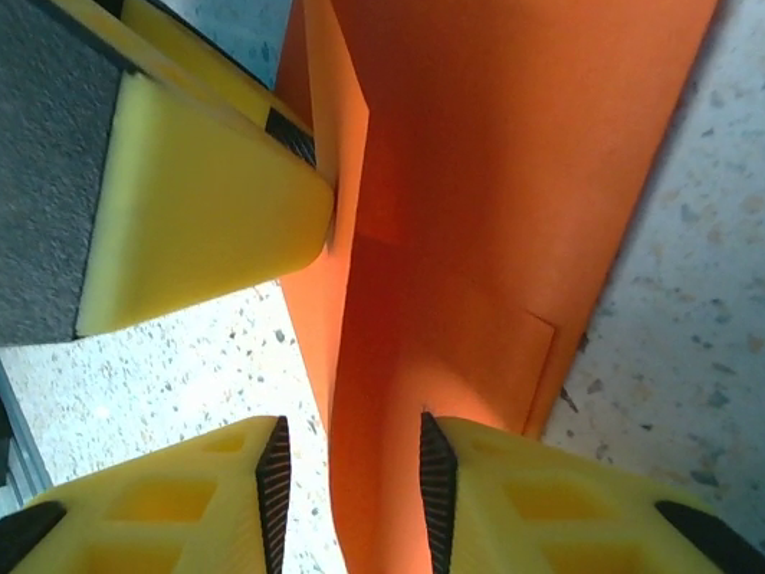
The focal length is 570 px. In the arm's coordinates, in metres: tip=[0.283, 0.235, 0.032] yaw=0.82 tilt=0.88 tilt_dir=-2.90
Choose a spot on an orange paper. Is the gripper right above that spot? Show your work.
Orange paper: pixel (496, 38)
Spot straight below the gripper: (441, 409)
Gap right in the image ≈ 0.014 m
Gap up in the image ≈ 0.069 m
Image right, in the arm's axes = (cos(yaw), sin(yaw)) = (cos(0.82), sin(0.82)) = (0.682, 0.731)
Image up, in the arm's axes = (-sin(yaw), cos(yaw)) = (-0.731, 0.682)
Move = gap right × image right + gap up × image up = 0.014 × (0.682, 0.731) + 0.069 × (-0.731, 0.682) = (-0.041, 0.057) m
Goal = tip + move = (0.283, 0.235) + (-0.041, 0.057) = (0.242, 0.292) m
Distance to move = √((-0.041)² + 0.057²) = 0.070 m
Lined up (within 0.02 m)? 0.070 ≥ 0.02, so no
